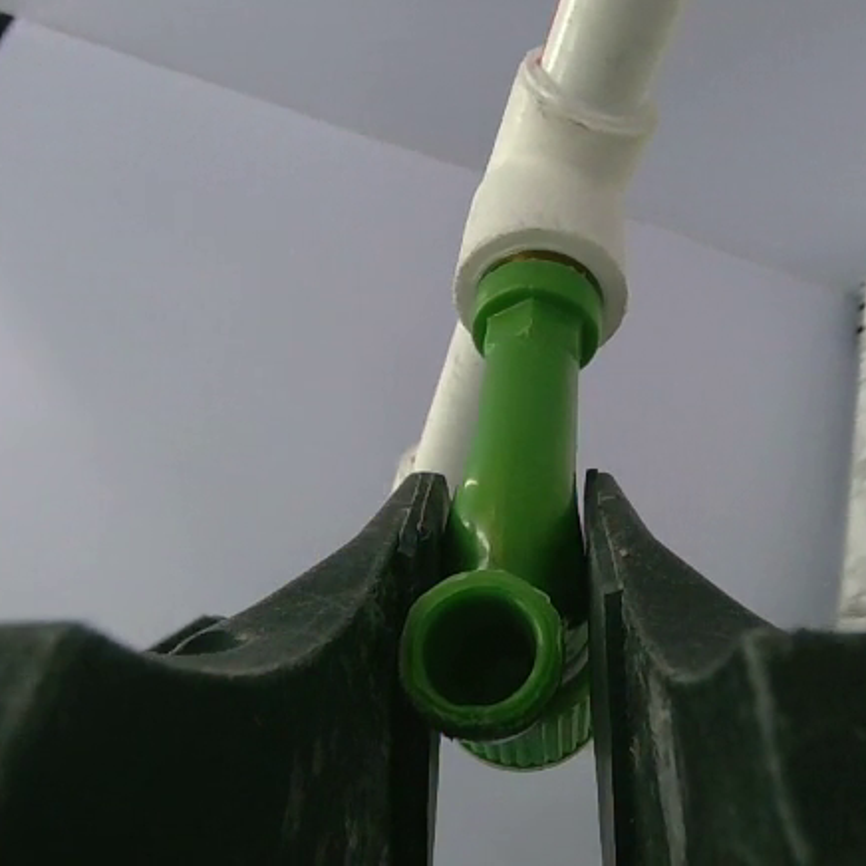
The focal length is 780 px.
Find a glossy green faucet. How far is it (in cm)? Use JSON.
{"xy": [495, 636], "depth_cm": 10.2}
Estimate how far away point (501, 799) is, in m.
0.624
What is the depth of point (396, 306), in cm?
75.4
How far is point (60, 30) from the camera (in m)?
0.778
